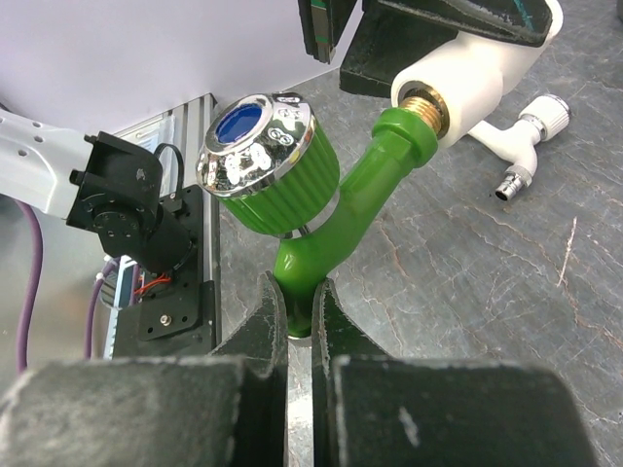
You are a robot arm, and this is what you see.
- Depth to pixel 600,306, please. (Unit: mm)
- 276 mm
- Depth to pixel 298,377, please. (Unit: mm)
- 319 mm
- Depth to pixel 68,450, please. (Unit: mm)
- 31 mm
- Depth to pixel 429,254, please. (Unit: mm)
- 342 mm
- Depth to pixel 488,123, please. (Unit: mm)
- 402 mm
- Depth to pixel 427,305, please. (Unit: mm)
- 318 mm
